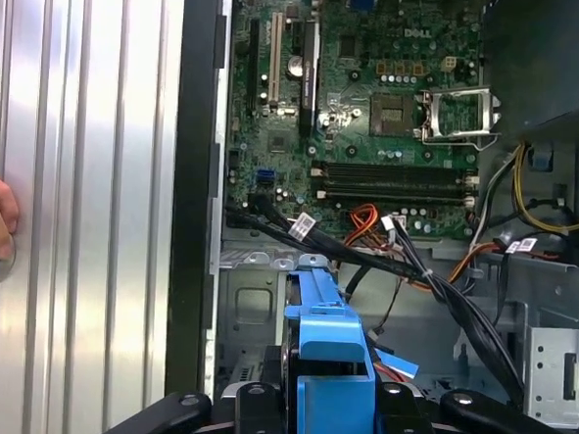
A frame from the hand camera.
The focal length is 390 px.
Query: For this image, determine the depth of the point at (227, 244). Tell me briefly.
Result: Maybe 38.7 cm.
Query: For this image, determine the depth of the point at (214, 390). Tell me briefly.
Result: Maybe 23.0 cm.
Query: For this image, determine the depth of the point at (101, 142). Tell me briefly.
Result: Maybe 39.7 cm.
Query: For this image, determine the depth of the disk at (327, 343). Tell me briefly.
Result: Maybe 11.4 cm.
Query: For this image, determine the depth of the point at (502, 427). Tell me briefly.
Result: Maybe 9.6 cm.
